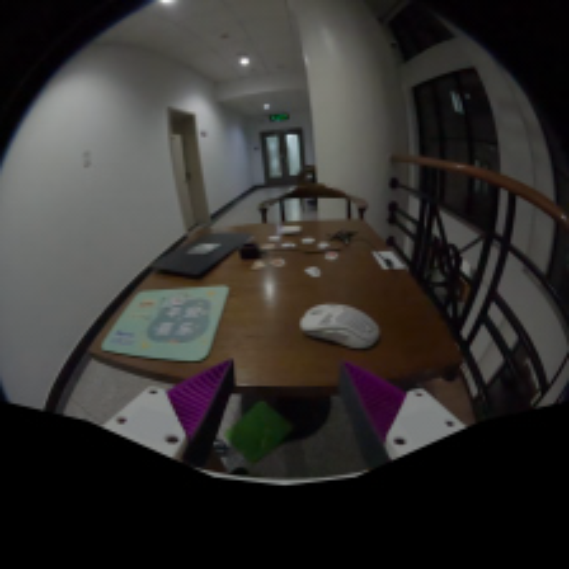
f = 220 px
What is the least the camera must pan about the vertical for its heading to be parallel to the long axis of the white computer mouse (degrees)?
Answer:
61
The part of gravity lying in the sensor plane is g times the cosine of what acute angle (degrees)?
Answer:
32
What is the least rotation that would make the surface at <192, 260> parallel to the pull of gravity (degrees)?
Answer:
89
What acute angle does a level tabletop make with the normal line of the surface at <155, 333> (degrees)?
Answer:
90
